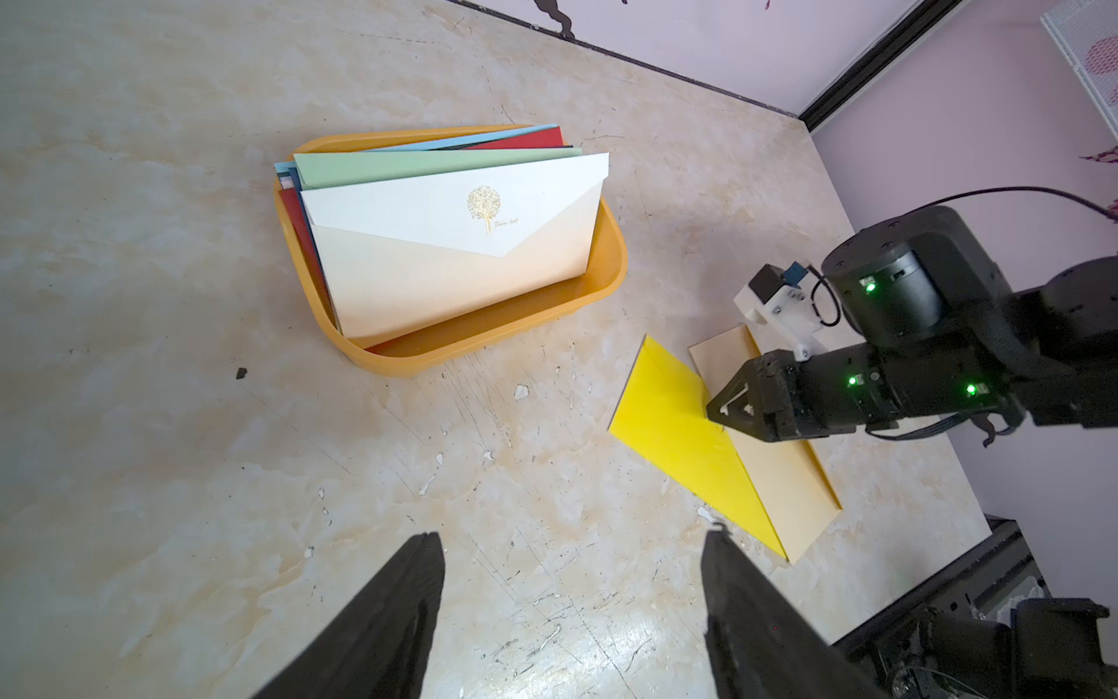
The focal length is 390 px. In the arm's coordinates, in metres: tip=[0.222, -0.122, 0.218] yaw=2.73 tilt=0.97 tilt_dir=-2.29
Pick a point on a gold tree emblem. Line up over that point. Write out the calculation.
Gold tree emblem: pixel (483, 202)
Where the gripper would land: (441, 540)
Gap right in the picture ≈ -0.009 m (measured in the arm's xy plane; from this camera angle, the point appears right of the landing spot)
Gap up in the picture ≈ 0.198 m
Picture right, in the arm's axes = (cos(yaw), sin(yaw)) = (cos(2.73), sin(2.73)) = (-0.916, 0.400)
Picture up, in the arm's axes = (-sin(yaw), cos(yaw)) = (-0.400, -0.916)
Move = gap right × picture right + gap up × picture up = -0.009 × (-0.916, 0.400) + 0.198 × (-0.400, -0.916) = (-0.071, -0.185) m
Goal = tip + move = (0.222, -0.122) + (-0.071, -0.185) = (0.151, -0.307) m
Length of the move = √((-0.071)² + (-0.185)²) = 0.198 m
Lined up to begin with (within 0.02 m)? 0.198 ≥ 0.02, so no
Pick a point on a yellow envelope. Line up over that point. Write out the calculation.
Yellow envelope: pixel (661, 423)
Where the gripper would land: (441, 540)
Gap right in the picture ≈ 0.196 m
Gap up in the picture ≈ 0.092 m
Picture right, in the arm's axes = (cos(yaw), sin(yaw)) = (cos(2.73), sin(2.73)) = (-0.916, 0.400)
Picture up, in the arm's axes = (-sin(yaw), cos(yaw)) = (-0.400, -0.916)
Move = gap right × picture right + gap up × picture up = 0.196 × (-0.916, 0.400) + 0.092 × (-0.400, -0.916) = (-0.216, -0.006) m
Goal = tip + move = (0.222, -0.122) + (-0.216, -0.006) = (0.006, -0.128) m
Length of the move = √((-0.216)² + (-0.006)²) = 0.216 m
Lined up to begin with (within 0.02 m)? 0.216 ≥ 0.02, so no
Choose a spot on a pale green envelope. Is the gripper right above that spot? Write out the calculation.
Pale green envelope: pixel (324, 168)
Where the gripper would land: (441, 540)
Gap right in the picture ≈ -0.104 m
Gap up in the picture ≈ 0.188 m
Picture right, in the arm's axes = (cos(yaw), sin(yaw)) = (cos(2.73), sin(2.73)) = (-0.916, 0.400)
Picture up, in the arm's axes = (-sin(yaw), cos(yaw)) = (-0.400, -0.916)
Move = gap right × picture right + gap up × picture up = -0.104 × (-0.916, 0.400) + 0.188 × (-0.400, -0.916) = (0.020, -0.214) m
Goal = tip + move = (0.222, -0.122) + (0.020, -0.214) = (0.242, -0.336) m
Length of the move = √(0.020² + (-0.214)²) = 0.215 m
Lined up (within 0.02 m)? 0.215 ≥ 0.02, so no
